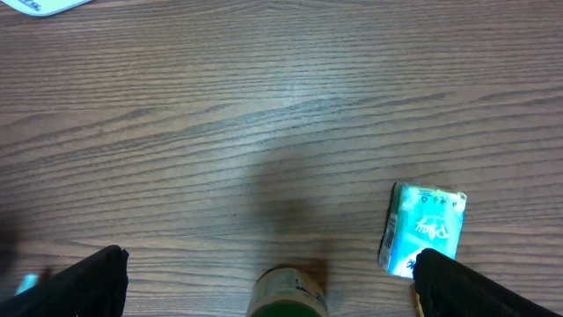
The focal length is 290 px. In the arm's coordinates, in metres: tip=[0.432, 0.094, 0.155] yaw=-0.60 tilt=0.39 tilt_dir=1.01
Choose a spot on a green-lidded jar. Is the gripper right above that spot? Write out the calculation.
Green-lidded jar: at (288, 295)
Spot straight below the gripper: (283, 189)
Offset right in the picture ≈ 0.005 m
Offset up in the picture ≈ -0.067 m
Picture right, in the arm's axes = (cos(yaw), sin(yaw)) = (cos(-0.60), sin(-0.60)) = (0.825, -0.565)
Picture up, in the arm's axes = (-sin(yaw), cos(yaw)) = (0.565, 0.825)
Move = offset right × picture right + offset up × picture up = 0.005 × (0.825, -0.565) + (-0.067) × (0.565, 0.825) = (-0.034, -0.058) m
New position = tip + move = (0.432, 0.094) + (-0.034, -0.058) = (0.398, 0.036) m
Length of the move = √((-0.034)² + (-0.058)²) = 0.067 m
Lined up (within 0.02 m)? 0.067 ≥ 0.02, so no
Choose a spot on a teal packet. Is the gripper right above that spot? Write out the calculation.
Teal packet: at (425, 221)
Spot straight below the gripper: (283, 189)
Offset right in the picture ≈ 0.112 m
Offset up in the picture ≈ -0.020 m
Picture right, in the arm's axes = (cos(yaw), sin(yaw)) = (cos(-0.60), sin(-0.60)) = (0.825, -0.565)
Picture up, in the arm's axes = (-sin(yaw), cos(yaw)) = (0.565, 0.825)
Move = offset right × picture right + offset up × picture up = 0.112 × (0.825, -0.565) + (-0.020) × (0.565, 0.825) = (0.081, -0.080) m
New position = tip + move = (0.432, 0.094) + (0.081, -0.080) = (0.513, 0.014) m
Length of the move = √(0.081² + (-0.080)²) = 0.114 m
Lined up (within 0.02 m)? 0.114 ≥ 0.02, so no
